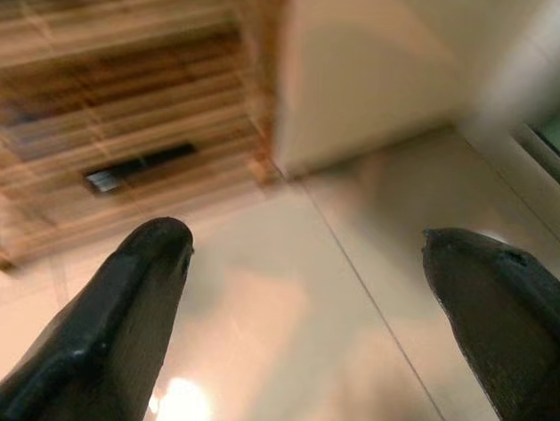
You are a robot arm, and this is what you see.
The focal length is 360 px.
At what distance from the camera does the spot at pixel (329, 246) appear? About 80.4 cm.
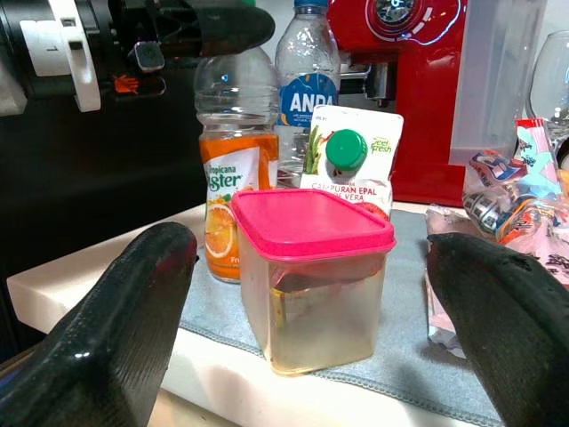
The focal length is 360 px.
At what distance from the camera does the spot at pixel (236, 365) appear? About 18.3 cm.
